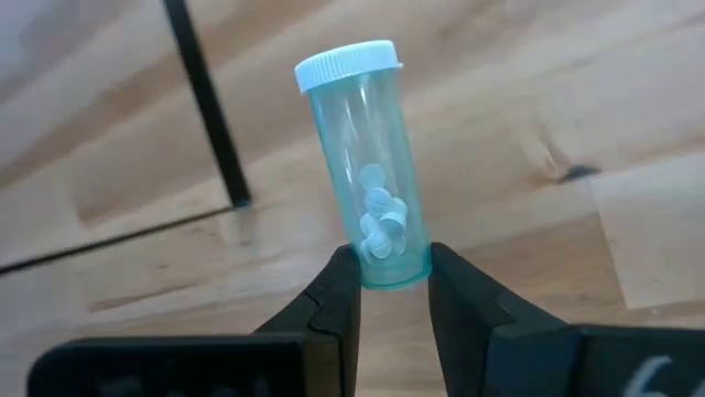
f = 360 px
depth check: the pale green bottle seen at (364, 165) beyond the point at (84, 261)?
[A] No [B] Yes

A

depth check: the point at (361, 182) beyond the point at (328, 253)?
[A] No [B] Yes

A

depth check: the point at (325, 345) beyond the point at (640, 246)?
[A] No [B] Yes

A

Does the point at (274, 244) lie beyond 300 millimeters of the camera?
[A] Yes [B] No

B

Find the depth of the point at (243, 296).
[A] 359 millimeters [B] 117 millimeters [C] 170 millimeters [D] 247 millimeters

C

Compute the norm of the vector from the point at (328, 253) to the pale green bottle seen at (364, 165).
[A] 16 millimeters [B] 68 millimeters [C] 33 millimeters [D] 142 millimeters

B

